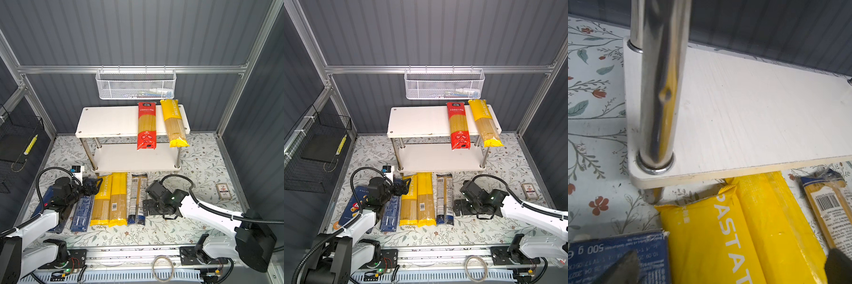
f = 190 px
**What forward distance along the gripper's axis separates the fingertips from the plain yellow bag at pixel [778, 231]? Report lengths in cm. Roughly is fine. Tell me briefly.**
8cm more.

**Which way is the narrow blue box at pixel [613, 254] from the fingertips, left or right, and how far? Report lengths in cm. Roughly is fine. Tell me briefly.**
It comes to 9cm left.

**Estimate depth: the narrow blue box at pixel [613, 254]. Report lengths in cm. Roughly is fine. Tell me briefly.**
Its depth is about 14cm.

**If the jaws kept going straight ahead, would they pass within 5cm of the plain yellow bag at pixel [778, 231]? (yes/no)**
No.

